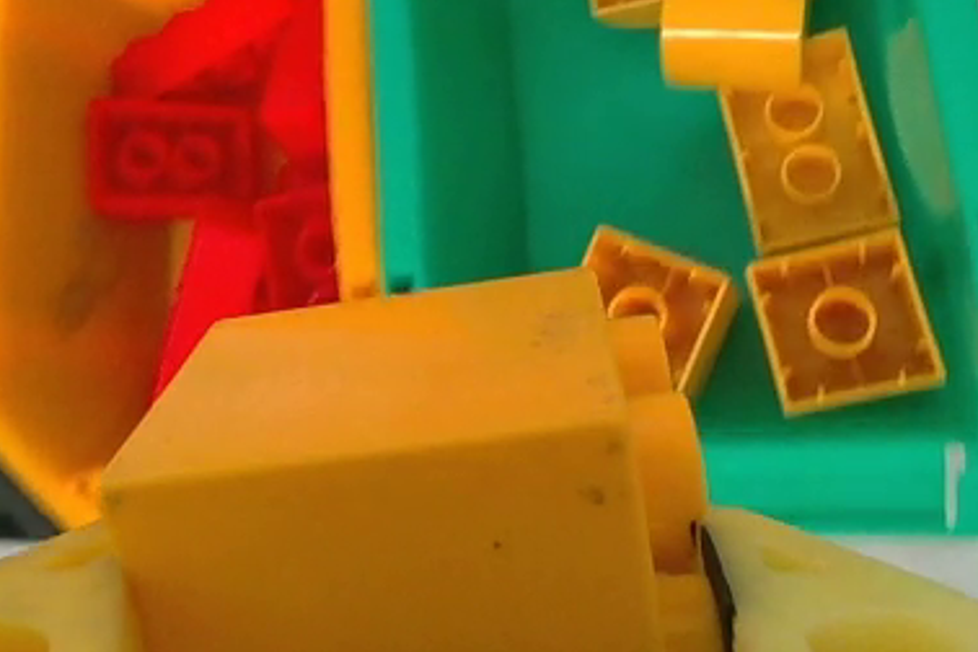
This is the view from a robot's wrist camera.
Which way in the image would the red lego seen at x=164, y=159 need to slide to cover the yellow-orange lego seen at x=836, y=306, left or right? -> right
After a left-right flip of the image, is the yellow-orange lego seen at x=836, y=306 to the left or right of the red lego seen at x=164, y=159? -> left
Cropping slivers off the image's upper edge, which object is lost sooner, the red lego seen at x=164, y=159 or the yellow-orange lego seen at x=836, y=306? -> the red lego
